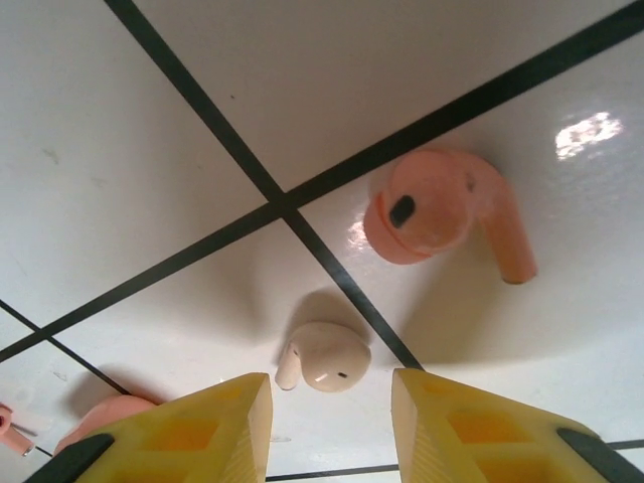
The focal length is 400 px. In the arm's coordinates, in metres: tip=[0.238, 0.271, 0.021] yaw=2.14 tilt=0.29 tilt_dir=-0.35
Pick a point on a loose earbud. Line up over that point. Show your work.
Loose earbud: pixel (324, 354)
Going straight down, the gripper lands at: (331, 389)
Gap right in the picture ≈ -0.003 m
Gap up in the picture ≈ 0.009 m
Picture right, in the arm's axes = (cos(yaw), sin(yaw)) = (cos(2.14), sin(2.14)) = (-0.539, 0.842)
Picture up, in the arm's axes = (-sin(yaw), cos(yaw)) = (-0.842, -0.539)
Move = gap right × picture right + gap up × picture up = -0.003 × (-0.539, 0.842) + 0.009 × (-0.842, -0.539) = (-0.006, -0.007) m
New position = tip + move = (0.238, 0.271) + (-0.006, -0.007) = (0.232, 0.264) m
Length of the move = √((-0.006)² + (-0.007)²) = 0.009 m
Lined up before moving (within 0.02 m)? 0.009 < 0.02, so yes
